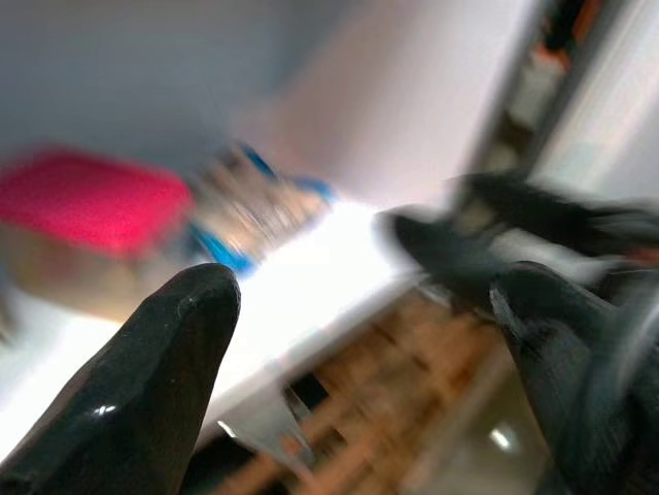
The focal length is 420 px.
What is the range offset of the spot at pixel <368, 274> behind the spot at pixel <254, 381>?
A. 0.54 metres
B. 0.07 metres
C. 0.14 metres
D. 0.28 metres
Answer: B
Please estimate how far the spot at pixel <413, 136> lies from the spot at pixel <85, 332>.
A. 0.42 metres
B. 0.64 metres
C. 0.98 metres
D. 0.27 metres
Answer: D
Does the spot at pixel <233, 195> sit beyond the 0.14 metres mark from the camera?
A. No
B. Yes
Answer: B
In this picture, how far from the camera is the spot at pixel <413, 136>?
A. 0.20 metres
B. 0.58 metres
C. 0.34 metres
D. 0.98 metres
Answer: C
